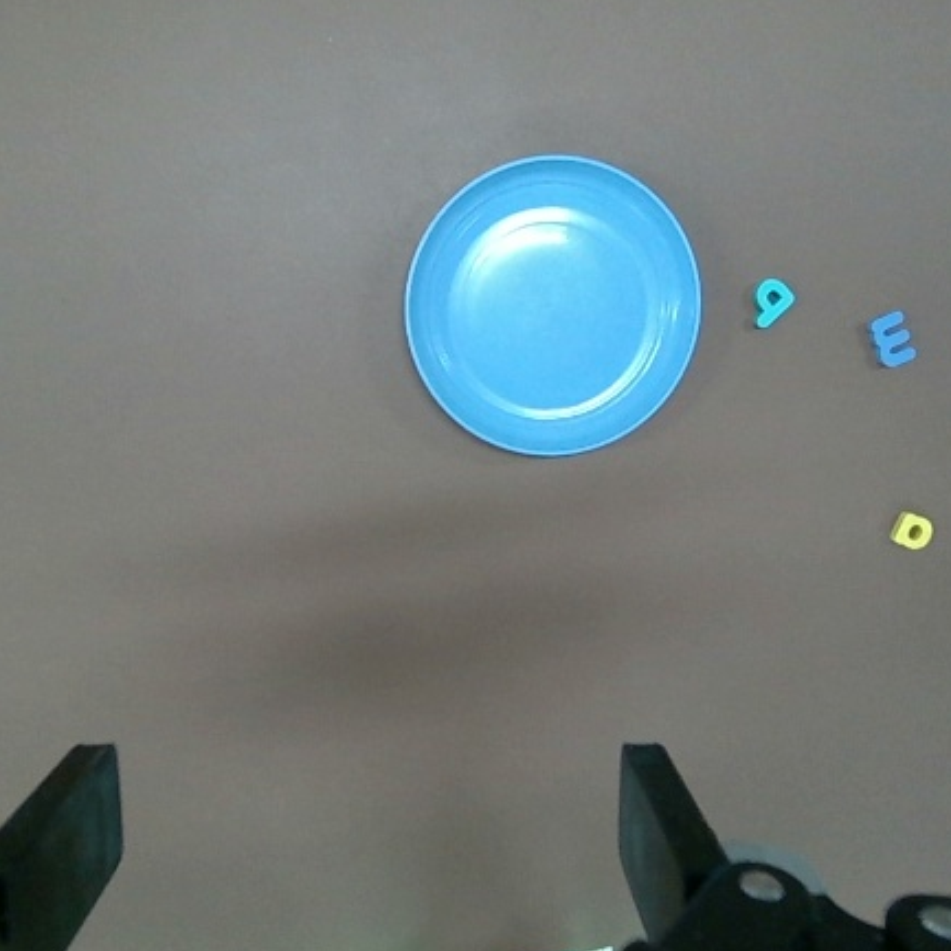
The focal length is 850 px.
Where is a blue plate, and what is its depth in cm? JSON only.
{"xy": [554, 295], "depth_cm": 57.9}
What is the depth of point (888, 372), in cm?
60.0
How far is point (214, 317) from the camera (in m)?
0.583
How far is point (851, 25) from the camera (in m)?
0.563
